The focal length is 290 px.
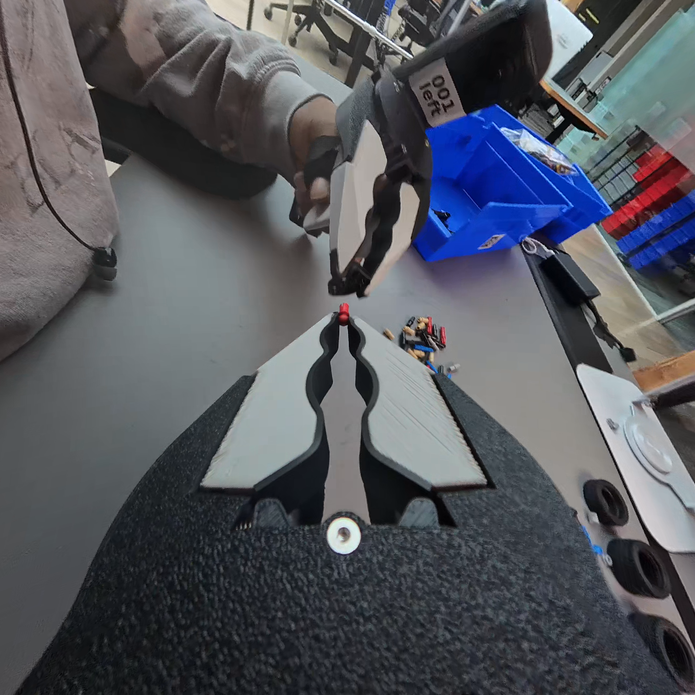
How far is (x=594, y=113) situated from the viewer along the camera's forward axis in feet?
14.919

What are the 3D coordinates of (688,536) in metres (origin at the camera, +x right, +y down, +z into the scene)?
(0.391, 0.216, 0.337)

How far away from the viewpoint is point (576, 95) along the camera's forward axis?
475.9 cm

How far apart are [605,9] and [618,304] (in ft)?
17.423

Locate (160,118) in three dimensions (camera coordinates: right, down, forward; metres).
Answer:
(-0.179, -0.220, 0.279)

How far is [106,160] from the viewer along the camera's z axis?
0.267 m

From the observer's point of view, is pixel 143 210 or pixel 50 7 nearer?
pixel 50 7

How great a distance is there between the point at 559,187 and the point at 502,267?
247 millimetres

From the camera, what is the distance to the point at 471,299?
0.396m

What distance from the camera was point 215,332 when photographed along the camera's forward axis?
8.57 inches

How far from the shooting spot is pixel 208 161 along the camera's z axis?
288 millimetres

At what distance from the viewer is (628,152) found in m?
4.060

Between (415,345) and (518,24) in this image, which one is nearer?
(518,24)

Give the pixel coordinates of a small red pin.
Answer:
(343, 314)

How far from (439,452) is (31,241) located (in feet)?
0.750

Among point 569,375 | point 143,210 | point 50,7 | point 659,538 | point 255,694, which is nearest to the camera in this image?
point 255,694

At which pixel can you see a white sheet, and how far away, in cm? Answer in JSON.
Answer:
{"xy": [640, 451], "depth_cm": 37.2}

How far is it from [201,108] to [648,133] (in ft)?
19.666

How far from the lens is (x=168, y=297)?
21.6 centimetres
